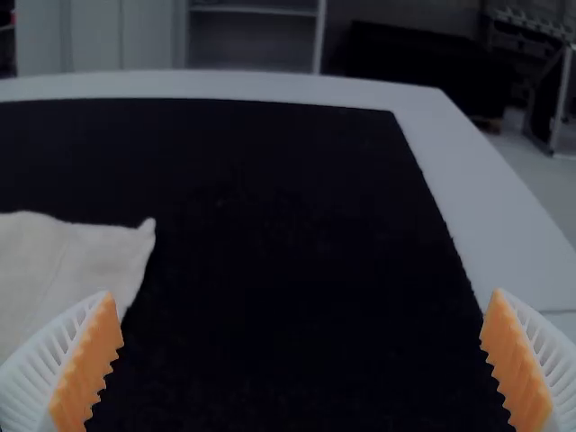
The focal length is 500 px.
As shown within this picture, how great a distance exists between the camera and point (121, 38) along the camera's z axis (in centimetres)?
324.5

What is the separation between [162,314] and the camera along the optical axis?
1.242 feet

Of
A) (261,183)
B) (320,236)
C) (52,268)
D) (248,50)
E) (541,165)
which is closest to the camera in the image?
(52,268)

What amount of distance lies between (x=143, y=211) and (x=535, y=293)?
1.375 feet

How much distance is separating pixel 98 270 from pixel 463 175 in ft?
1.675

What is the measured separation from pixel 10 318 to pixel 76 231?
0.441 feet

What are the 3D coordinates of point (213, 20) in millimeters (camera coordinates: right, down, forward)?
(-633, -1606, 3557)

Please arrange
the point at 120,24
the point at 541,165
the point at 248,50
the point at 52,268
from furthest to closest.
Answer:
the point at 248,50
the point at 120,24
the point at 541,165
the point at 52,268

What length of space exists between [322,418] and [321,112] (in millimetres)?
606

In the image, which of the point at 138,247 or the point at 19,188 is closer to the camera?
the point at 138,247

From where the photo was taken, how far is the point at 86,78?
3.298 ft

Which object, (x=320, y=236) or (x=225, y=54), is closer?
(x=320, y=236)

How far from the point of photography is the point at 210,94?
902 millimetres

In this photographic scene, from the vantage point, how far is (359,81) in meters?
1.074

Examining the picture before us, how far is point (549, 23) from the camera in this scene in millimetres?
3247

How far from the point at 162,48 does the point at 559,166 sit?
9.339 ft

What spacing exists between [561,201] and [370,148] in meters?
2.072

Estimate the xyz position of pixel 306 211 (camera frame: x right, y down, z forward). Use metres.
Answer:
(0.013, -0.015, 0.537)

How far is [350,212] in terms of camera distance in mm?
540

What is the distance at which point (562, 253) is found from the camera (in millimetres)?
526

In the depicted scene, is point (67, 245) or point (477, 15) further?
point (477, 15)

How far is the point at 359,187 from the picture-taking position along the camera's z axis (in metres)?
0.593

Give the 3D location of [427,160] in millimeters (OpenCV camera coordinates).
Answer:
(198, -96, 716)
